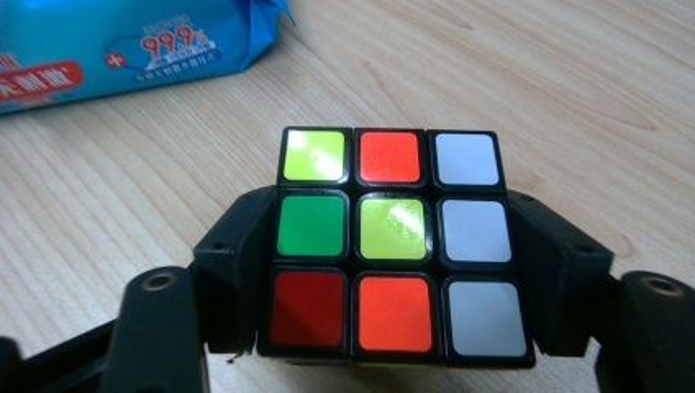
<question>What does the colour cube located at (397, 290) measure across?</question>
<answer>2.0 inches</answer>
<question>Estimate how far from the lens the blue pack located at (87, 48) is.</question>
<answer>5.5 inches</answer>
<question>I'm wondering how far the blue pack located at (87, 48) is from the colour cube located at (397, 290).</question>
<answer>6.0 inches</answer>
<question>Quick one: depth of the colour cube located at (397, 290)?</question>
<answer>2.7 inches</answer>
